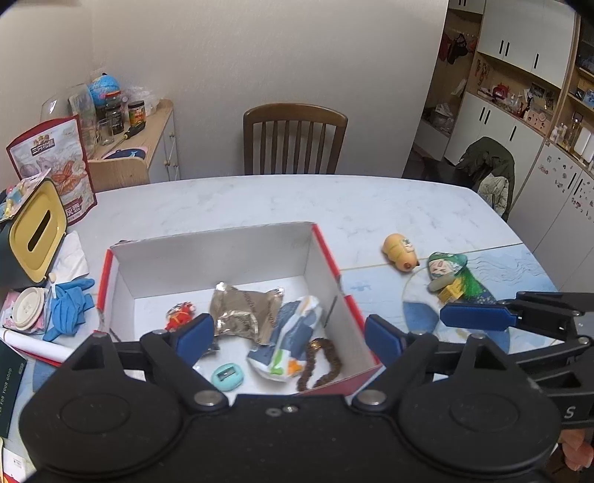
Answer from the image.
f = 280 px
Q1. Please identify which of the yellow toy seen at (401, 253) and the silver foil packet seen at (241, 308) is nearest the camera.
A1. the silver foil packet

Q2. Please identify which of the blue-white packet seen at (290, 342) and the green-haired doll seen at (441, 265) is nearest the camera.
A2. the blue-white packet

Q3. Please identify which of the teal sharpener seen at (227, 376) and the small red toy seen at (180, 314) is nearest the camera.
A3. the teal sharpener

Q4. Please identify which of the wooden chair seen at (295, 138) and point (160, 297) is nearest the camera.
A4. point (160, 297)

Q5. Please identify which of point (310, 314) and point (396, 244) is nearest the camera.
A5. point (310, 314)

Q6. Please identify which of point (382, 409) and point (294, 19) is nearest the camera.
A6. point (382, 409)

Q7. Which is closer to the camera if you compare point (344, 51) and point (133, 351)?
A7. point (133, 351)

